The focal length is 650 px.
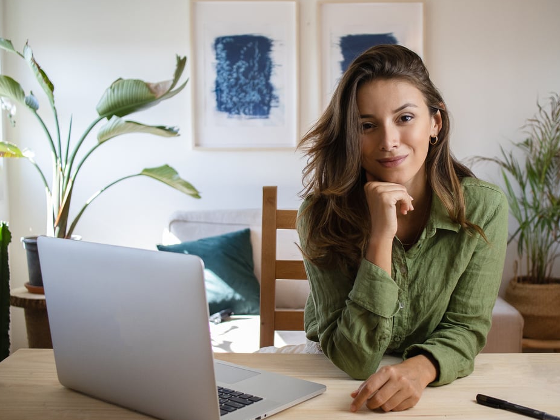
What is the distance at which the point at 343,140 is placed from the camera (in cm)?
145

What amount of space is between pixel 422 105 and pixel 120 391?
2.88 feet

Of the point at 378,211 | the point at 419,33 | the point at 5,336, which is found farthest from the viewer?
the point at 419,33

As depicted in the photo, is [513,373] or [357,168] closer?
[513,373]

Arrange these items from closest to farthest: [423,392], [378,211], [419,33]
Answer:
[423,392] → [378,211] → [419,33]

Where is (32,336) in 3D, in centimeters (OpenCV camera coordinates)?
(-112, 57, 301)

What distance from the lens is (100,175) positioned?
11.9 ft

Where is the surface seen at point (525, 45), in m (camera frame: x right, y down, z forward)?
(1.34, -0.90, 3.52)

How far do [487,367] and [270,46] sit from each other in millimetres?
2646

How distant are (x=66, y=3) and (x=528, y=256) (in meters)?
2.83

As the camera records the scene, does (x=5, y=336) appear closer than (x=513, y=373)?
No

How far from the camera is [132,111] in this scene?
297 cm

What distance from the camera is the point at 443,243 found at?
4.59 ft

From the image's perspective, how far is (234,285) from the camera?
3.08 metres

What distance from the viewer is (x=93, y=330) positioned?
1.03 meters

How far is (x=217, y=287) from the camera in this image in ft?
10.0

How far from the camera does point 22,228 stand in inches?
144

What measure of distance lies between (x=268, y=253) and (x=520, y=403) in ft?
3.28

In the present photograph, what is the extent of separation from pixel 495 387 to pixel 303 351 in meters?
0.89

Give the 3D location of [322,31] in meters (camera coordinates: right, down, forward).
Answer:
(0.23, -0.96, 3.53)

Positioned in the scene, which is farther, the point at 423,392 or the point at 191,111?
the point at 191,111

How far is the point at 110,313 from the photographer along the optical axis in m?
0.99

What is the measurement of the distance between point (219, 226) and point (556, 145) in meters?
1.75
